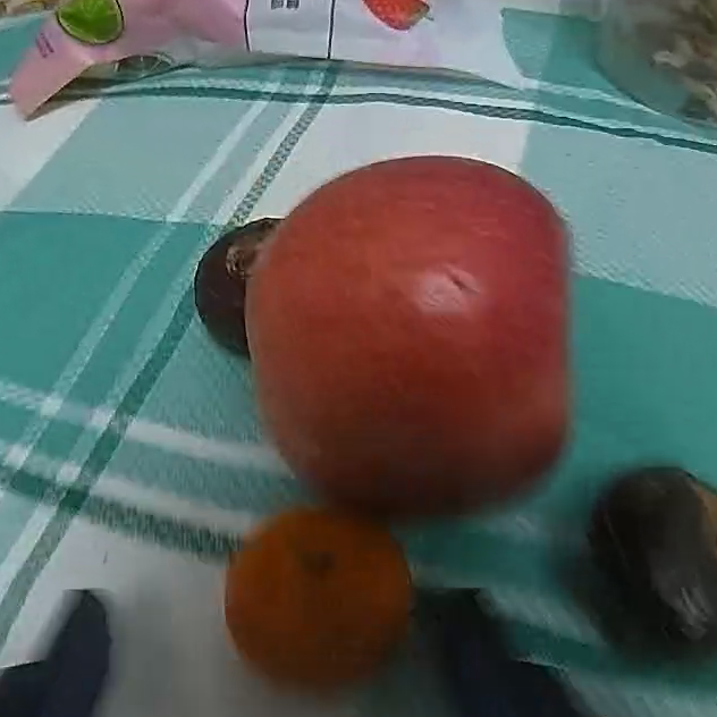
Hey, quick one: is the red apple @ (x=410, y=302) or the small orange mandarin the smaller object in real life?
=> small orange mandarin
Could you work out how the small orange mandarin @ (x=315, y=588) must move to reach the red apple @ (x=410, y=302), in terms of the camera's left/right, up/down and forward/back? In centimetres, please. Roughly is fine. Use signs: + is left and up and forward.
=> -1, +4, -1
